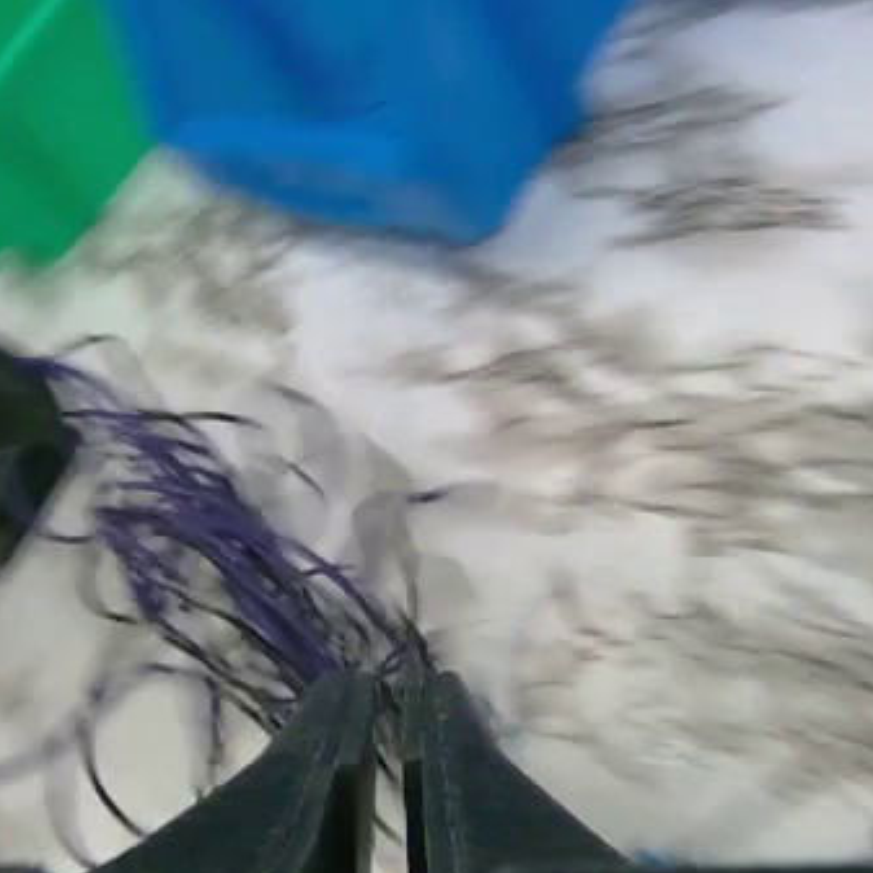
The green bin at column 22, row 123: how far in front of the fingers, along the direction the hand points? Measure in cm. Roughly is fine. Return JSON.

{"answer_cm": 36}

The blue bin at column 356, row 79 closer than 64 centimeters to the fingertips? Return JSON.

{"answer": true}

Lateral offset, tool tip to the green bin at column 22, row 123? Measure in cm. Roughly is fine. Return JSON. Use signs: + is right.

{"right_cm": -17}

